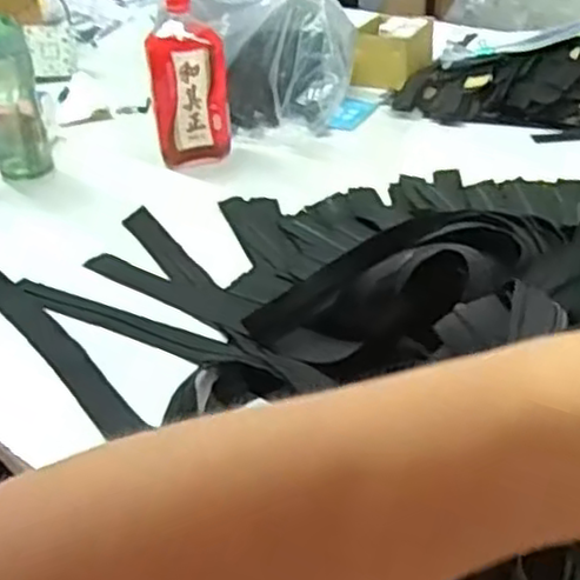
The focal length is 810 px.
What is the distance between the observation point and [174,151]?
41.41 inches

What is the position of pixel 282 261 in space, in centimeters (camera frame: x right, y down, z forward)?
(-0.8, -2.9, 81.2)

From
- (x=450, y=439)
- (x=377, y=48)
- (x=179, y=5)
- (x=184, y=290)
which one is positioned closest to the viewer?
(x=450, y=439)

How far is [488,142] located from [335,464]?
985 mm

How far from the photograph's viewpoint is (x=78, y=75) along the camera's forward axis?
56.18 inches

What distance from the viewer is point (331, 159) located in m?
1.08

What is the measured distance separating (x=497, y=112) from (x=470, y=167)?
0.558ft

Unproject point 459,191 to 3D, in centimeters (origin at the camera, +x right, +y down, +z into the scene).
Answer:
(19.7, -11.6, 95.5)

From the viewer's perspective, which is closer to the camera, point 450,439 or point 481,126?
point 450,439

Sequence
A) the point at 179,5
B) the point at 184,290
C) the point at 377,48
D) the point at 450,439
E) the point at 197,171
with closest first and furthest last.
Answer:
the point at 450,439
the point at 184,290
the point at 179,5
the point at 197,171
the point at 377,48

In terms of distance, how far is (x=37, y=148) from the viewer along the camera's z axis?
109.8 centimetres

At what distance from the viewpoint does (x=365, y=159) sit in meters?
1.07

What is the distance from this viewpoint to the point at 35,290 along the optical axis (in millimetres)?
837

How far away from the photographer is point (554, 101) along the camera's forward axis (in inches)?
43.83

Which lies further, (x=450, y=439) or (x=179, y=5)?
(x=179, y=5)

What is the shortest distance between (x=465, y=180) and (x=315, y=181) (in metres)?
0.18

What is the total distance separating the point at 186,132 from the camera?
1031 millimetres

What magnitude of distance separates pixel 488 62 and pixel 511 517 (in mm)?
1145

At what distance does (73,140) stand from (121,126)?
0.291 ft

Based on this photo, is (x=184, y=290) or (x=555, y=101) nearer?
(x=184, y=290)

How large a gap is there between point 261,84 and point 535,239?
72.5cm

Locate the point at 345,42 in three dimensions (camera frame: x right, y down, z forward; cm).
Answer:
(7.2, -32.8, 107.2)

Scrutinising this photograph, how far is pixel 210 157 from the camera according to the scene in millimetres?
1076
